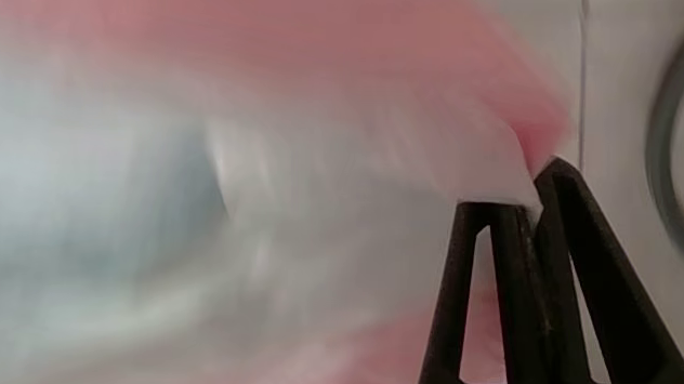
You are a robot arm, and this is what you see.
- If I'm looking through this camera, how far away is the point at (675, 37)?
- about 0.361 meters
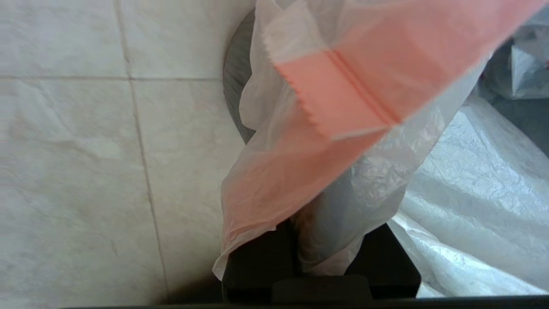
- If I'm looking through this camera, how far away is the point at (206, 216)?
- about 0.477 meters
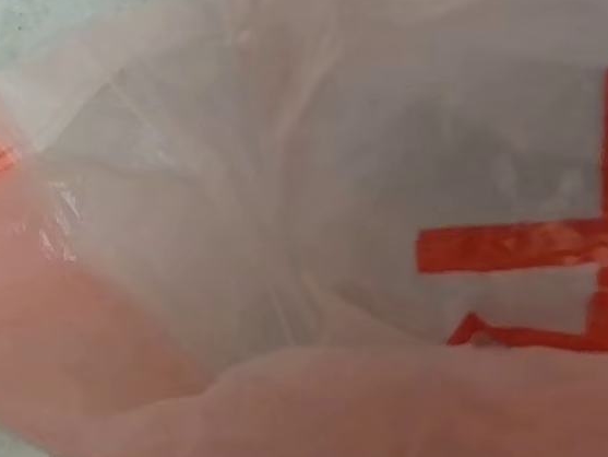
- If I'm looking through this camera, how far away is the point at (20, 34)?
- about 0.321 meters
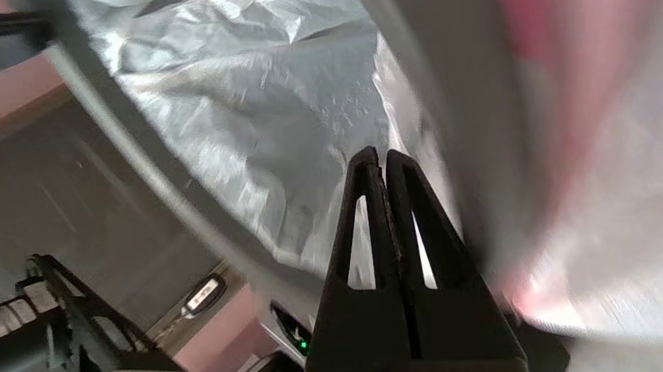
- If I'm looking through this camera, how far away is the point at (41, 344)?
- about 0.519 meters
